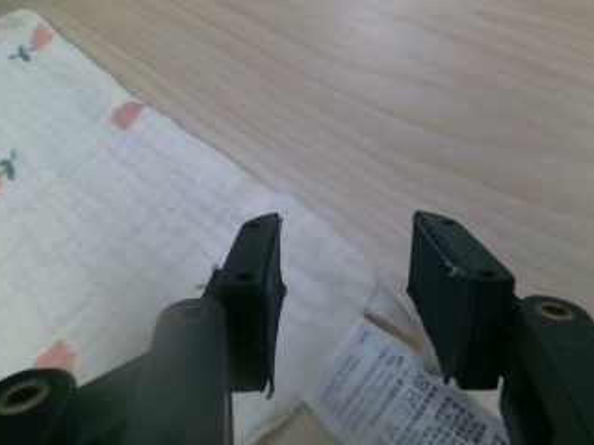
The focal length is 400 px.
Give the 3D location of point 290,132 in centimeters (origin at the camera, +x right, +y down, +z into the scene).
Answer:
(-0.2, -3.7, 16.8)

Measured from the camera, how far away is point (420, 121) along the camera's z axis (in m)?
0.157

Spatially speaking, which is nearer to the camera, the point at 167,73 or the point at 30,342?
the point at 30,342

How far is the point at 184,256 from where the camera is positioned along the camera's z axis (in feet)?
0.495

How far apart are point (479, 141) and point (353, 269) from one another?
68mm

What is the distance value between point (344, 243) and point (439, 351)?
0.200 ft

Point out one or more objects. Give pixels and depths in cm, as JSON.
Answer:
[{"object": "printed care label", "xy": [401, 390], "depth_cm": 11.6}]

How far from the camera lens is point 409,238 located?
0.136 metres

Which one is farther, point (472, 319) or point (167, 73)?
point (167, 73)

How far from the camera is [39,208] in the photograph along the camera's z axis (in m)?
0.177

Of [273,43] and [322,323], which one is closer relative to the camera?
[322,323]

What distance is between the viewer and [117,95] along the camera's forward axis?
0.200m

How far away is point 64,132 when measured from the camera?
196mm

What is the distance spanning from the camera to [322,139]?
0.162 m

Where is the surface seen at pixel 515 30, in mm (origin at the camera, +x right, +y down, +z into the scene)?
(93, -82, 168)

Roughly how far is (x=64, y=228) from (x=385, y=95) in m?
0.143

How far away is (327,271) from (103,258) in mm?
88

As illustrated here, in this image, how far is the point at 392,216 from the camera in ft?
0.463
